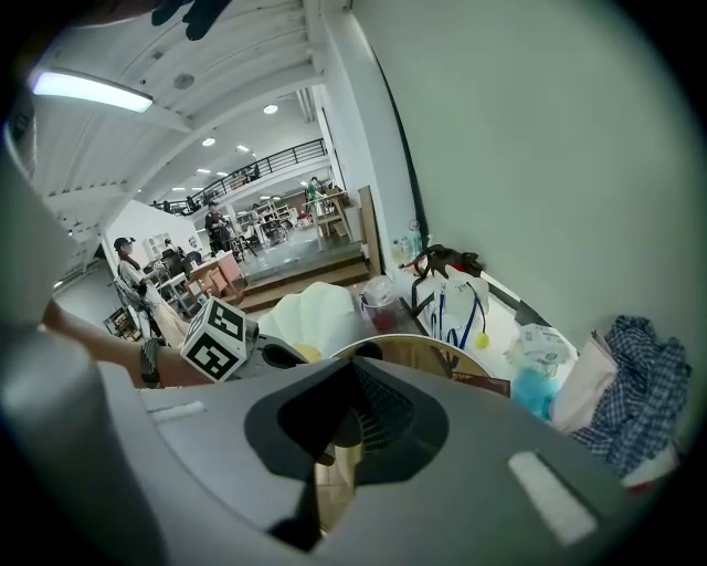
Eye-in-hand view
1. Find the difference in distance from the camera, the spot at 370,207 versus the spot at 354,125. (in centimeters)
The spot at 370,207 sits 44.1 cm further back.
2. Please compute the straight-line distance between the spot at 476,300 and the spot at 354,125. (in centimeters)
Straight line: 148.1 cm.
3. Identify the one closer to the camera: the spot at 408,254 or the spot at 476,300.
The nearer one is the spot at 476,300.
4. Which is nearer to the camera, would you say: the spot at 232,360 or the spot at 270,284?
That would be the spot at 232,360.
